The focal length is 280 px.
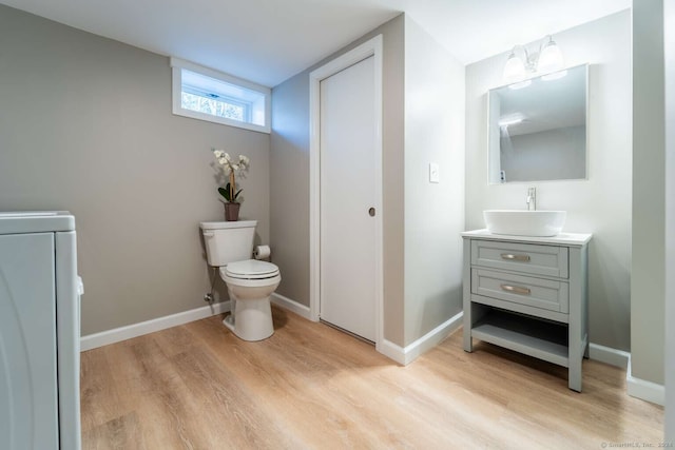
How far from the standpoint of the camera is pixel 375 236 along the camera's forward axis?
1.79m

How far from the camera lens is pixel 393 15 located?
162 cm

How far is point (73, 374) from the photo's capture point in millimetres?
692

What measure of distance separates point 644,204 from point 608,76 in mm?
850

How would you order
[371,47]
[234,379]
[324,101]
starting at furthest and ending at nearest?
1. [324,101]
2. [371,47]
3. [234,379]

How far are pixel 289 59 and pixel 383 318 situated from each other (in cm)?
199

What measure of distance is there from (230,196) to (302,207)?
0.59 meters

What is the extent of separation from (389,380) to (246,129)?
223cm

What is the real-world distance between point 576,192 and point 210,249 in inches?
99.5

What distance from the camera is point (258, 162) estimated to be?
8.50 feet

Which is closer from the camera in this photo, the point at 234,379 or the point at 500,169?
the point at 234,379

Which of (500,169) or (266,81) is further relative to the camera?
(266,81)

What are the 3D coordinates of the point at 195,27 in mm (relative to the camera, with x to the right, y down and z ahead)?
(-879, -1223, 1738)

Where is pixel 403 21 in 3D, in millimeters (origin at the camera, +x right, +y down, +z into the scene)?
(378, -1167, 1607)

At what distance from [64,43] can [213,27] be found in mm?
896

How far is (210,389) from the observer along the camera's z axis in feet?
4.68

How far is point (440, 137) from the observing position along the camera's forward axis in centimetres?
195

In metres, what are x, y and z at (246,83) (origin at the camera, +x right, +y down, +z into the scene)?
(-0.80, -1.24, 2.46)

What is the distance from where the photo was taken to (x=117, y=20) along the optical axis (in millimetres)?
1669

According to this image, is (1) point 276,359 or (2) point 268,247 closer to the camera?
(1) point 276,359

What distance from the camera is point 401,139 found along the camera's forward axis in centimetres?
165

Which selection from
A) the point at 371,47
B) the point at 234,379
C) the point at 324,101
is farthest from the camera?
the point at 324,101

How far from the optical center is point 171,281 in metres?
2.13
